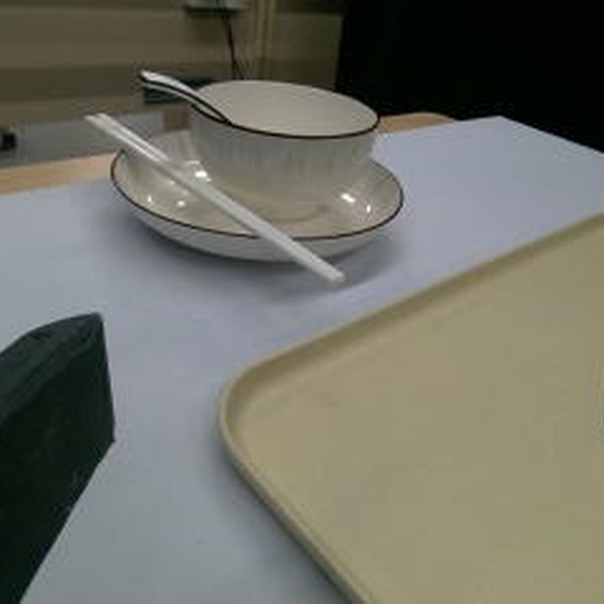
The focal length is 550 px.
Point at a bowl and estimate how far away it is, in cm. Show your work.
Position in the image: (285, 157)
Endpoints: (192, 133), (362, 167)
Span in pixels = √((362 − 192)² + (167 − 133)²) = 173 px
Physical span ≈ 9.9 cm
Depth = focal length × physical span ÷ span in pixels = 550 × 9.9 ÷ 173 = 31.5 cm
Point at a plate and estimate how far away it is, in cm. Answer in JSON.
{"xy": [373, 207], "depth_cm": 35.3}
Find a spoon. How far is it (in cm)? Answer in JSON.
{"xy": [154, 81], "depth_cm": 28.7}
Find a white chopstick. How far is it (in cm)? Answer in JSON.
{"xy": [144, 149], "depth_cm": 33.7}
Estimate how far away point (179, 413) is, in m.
0.212
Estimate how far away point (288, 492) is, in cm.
18.4
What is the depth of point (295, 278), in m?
0.305
